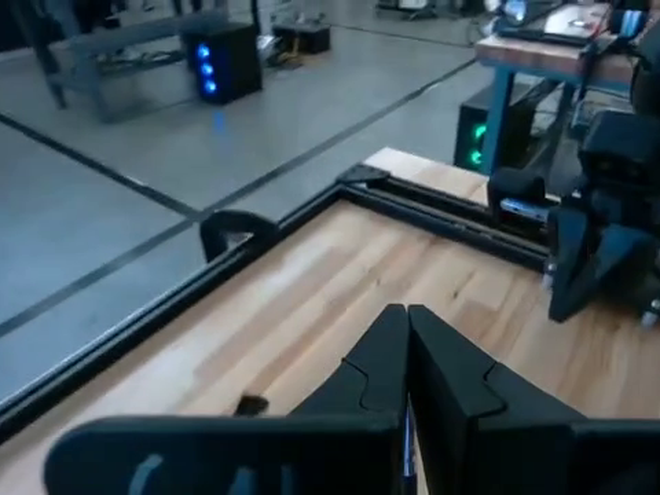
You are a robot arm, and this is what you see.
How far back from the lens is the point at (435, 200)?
23.3 in
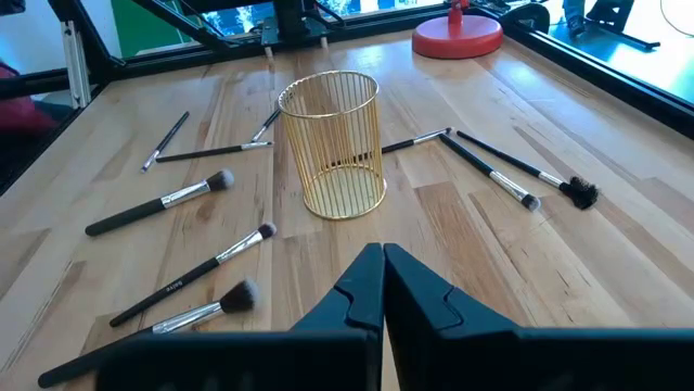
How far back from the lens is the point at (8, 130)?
21.3 in
